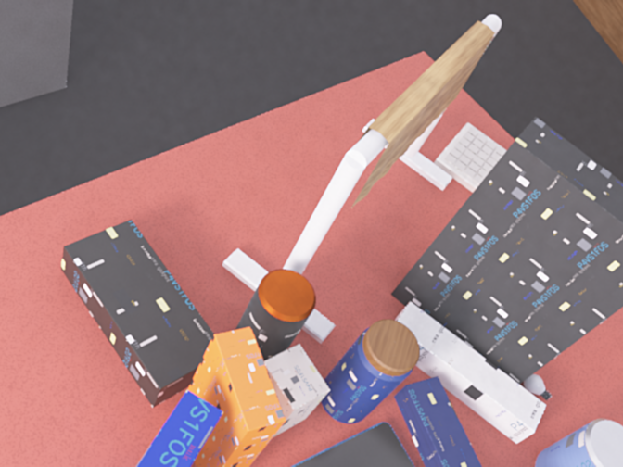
**Question:** Which is more close to camera, the bulb at [537, 386] or pixel [60, 61]?
**Answer:** The bulb at [537, 386]

**Question:** Quick check: how far is pixel [421, 161] from the box at [296, 384]? Round it. Write numbers in words.
**Answer:** Fifty-one centimetres

**Question:** Looking at this photo, what's the depth of the jar at [370, 371]? Round it. Write numbers in words.
**Answer:** Seventy-four centimetres

**Question:** Distance between the bulb at [537, 386] and pixel [482, 397] please
Round it. Write numbers in words.
**Answer:** Ten centimetres

**Question:** How far away does pixel [482, 397] sit from the point where this was shot? Round it. Write numbers in words.
**Answer:** Eighty-eight centimetres

**Question:** please estimate depth for pixel [313, 380]
Round it. Write numbers in words.
**Answer:** Seventy-six centimetres

